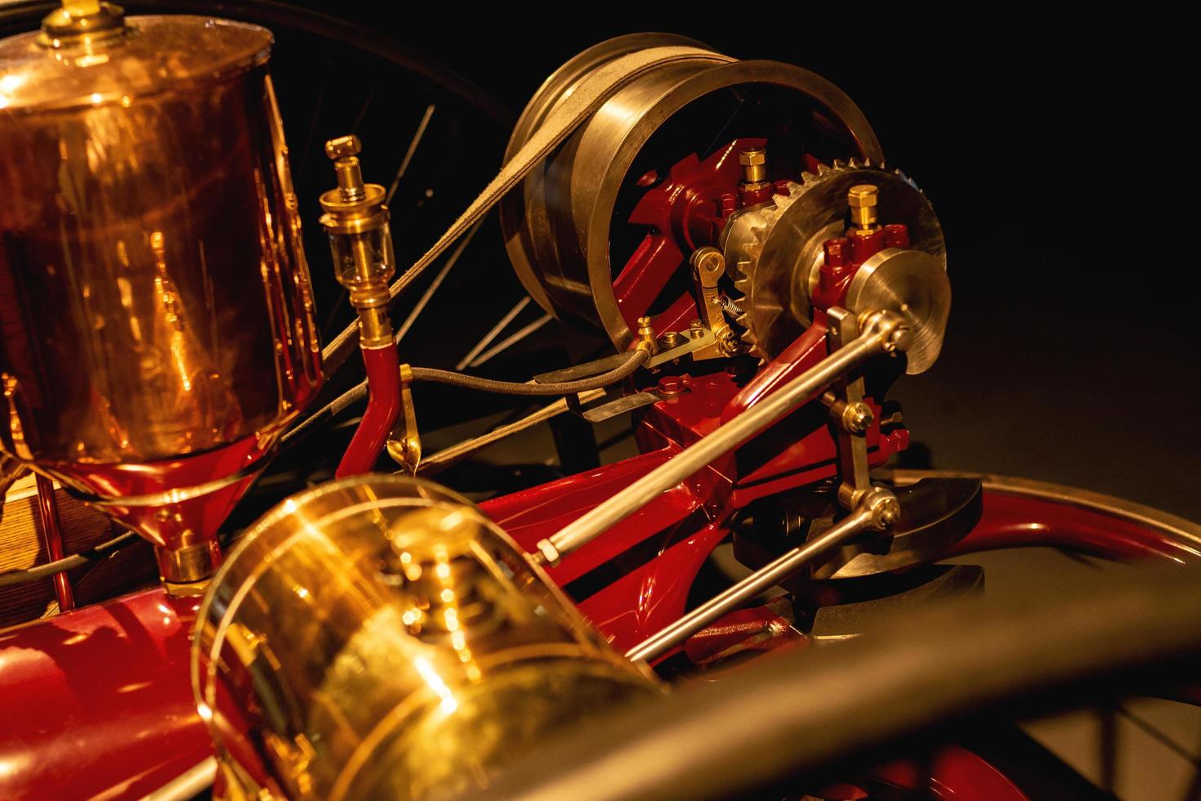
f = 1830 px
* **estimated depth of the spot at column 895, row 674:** 63.2 centimeters
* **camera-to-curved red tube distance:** 112.0 centimeters
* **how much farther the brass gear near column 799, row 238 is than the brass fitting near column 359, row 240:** 20.7 centimeters
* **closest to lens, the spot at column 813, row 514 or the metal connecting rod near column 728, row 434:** the metal connecting rod near column 728, row 434
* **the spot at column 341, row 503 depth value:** 93.0 centimeters
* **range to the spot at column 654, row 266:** 142.1 centimeters
